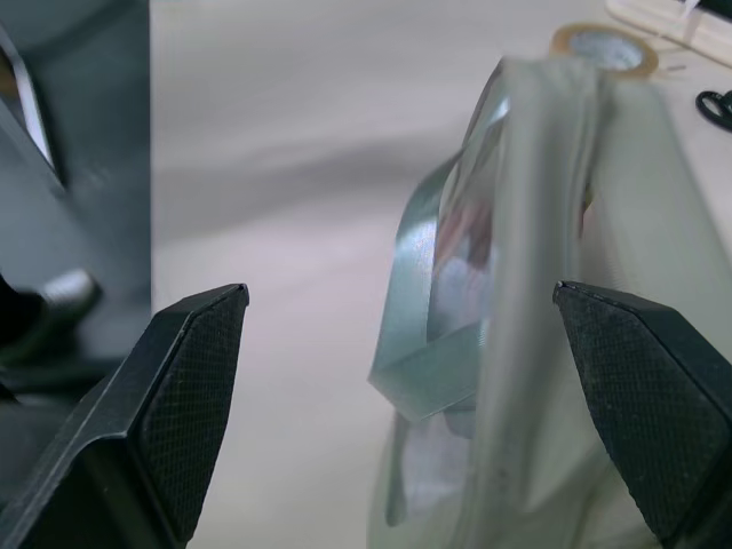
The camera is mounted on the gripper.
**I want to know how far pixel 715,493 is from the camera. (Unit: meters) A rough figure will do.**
Around 0.06 m.

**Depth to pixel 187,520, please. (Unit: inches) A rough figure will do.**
Roughly 3 in.

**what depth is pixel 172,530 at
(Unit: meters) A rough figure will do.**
Looks like 0.07 m.

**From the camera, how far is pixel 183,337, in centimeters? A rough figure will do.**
Approximately 7 cm.

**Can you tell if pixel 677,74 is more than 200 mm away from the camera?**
Yep

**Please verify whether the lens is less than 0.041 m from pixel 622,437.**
Nope

